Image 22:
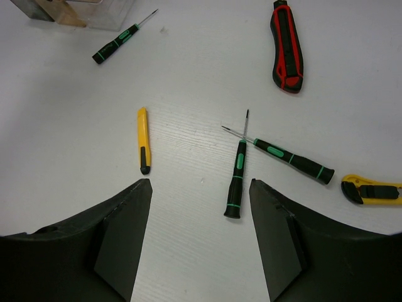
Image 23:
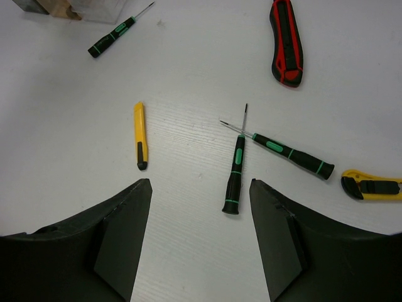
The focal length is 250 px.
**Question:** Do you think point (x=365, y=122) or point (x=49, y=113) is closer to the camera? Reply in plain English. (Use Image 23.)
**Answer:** Point (x=365, y=122) and point (x=49, y=113) differ in depth, and the closer of them is point (x=365, y=122).

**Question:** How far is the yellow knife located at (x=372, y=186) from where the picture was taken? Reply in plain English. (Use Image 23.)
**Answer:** The photo places the yellow knife located at (x=372, y=186) at a depth of 25.6 cm.

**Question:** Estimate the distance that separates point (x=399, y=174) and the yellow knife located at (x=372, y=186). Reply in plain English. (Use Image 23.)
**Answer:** A straight line from point (x=399, y=174) to the yellow knife located at (x=372, y=186) would be 3.8 cm long.

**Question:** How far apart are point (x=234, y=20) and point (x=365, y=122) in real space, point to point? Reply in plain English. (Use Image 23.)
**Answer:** Point (x=234, y=20) and point (x=365, y=122) are 23.8 cm apart.

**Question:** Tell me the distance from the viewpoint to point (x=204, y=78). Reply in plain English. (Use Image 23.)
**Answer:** The distance between the lens and point (x=204, y=78) is 35.8 cm.

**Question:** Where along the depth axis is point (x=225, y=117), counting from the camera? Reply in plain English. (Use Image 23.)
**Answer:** The depth of point (x=225, y=117) is 33.1 cm.

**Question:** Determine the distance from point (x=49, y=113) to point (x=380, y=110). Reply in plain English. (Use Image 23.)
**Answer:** The distance separating point (x=49, y=113) and point (x=380, y=110) is roughly 47.5 cm.

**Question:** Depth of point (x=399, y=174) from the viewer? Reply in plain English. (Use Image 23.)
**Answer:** Seen from the camera, point (x=399, y=174) lies at a depth of 26.4 cm.

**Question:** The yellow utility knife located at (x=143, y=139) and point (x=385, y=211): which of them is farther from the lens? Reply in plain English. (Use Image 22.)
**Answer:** Comparing how far the yellow utility knife located at (x=143, y=139) and point (x=385, y=211) are from the camera, the farther is the yellow utility knife located at (x=143, y=139).

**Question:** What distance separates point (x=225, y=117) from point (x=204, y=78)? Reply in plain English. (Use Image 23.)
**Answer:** Straight-line distance, point (x=225, y=117) to point (x=204, y=78): 7.2 cm.

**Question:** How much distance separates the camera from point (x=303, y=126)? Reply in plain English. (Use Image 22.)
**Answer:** Seen from the camera, point (x=303, y=126) lies at a depth of 31.2 cm.

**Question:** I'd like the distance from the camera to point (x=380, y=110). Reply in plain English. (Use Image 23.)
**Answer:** Point (x=380, y=110) lies at roughly 29.1 cm from the camera.

